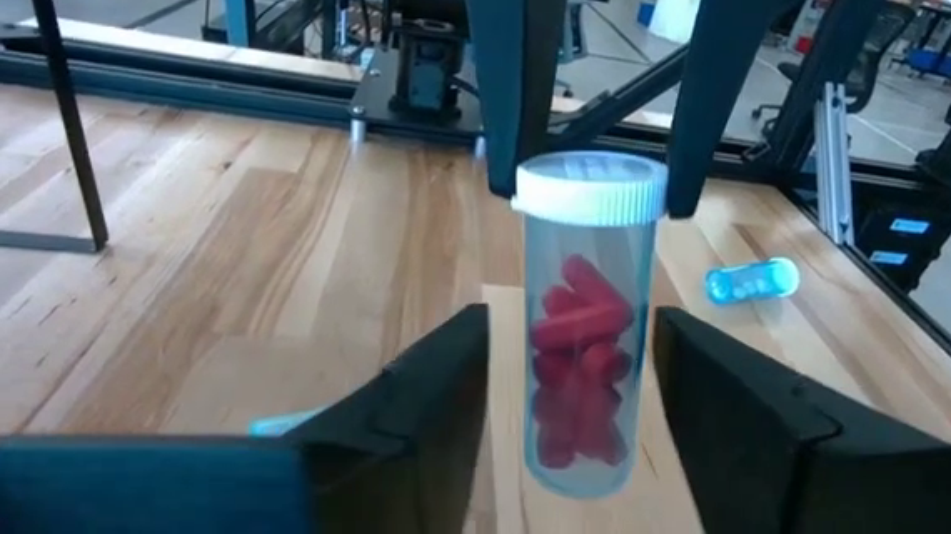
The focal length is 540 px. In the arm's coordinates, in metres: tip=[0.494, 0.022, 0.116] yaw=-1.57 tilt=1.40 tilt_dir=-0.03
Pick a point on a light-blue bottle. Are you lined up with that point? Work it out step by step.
Light-blue bottle: pixel (759, 281)
Spot straight below the gripper: (582, 332)
Offset right in the picture: about 0.163 m
Offset up in the picture: about 0.217 m
Picture right, in the arm's axes = (cos(yaw), sin(yaw)) = (cos(-1.57), sin(-1.57)) = (0.001, -1.000)
Picture up, in the arm's axes = (-sin(yaw), cos(yaw)) = (1.000, 0.001)
Move = offset right * picture right + offset up * picture up = 0.163 * (0.001, -1.000) + 0.217 * (1.000, 0.001) = (0.217, -0.163) m
New position = tip + move = (0.494, 0.022) + (0.217, -0.163) = (0.711, -0.141) m
Distance to move = sqrt(0.217^2 + (-0.163)^2) = 0.271 m
Lined up (within 0.02 m)? 0.271 >= 0.02, so no
